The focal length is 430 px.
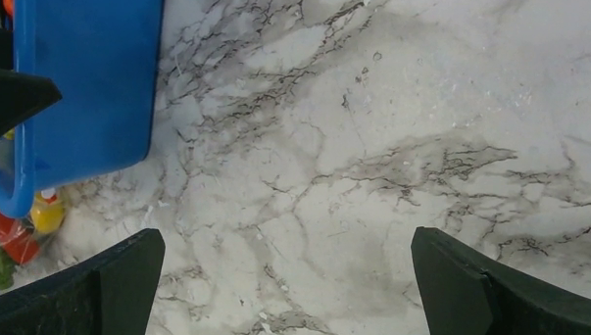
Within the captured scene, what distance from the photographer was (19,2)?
11.31 inches

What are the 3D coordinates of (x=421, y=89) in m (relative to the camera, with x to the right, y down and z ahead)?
(0.075, -0.046, 0.251)

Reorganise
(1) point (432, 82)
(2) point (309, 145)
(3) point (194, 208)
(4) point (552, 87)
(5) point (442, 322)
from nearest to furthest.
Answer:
(5) point (442, 322) → (4) point (552, 87) → (1) point (432, 82) → (2) point (309, 145) → (3) point (194, 208)

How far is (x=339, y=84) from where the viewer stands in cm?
28.6

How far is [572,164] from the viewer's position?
8.10 inches

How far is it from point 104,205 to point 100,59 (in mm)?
208

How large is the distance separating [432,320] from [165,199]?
1.118 ft

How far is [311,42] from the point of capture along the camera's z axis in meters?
0.296

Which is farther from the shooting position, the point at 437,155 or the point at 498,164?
the point at 437,155

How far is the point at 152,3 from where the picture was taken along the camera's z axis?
14.83 inches

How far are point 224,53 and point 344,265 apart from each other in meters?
0.194

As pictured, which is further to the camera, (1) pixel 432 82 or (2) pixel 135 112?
(2) pixel 135 112

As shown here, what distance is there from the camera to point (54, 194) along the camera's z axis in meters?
0.558

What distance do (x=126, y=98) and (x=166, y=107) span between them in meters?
0.037

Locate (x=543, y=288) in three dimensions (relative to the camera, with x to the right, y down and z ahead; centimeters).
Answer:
(5.3, 2.6, 8.7)

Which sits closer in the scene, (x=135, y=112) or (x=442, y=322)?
(x=442, y=322)

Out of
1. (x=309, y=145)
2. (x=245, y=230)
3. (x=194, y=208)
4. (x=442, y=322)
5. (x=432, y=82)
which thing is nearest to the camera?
(x=442, y=322)

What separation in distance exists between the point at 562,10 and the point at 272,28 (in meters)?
0.187

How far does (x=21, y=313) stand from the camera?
0.075 m

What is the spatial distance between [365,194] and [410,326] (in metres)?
0.090

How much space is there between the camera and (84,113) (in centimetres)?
34.7

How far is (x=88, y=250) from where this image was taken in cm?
53.0

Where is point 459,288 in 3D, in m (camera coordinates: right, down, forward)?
(0.041, 0.030, 0.104)
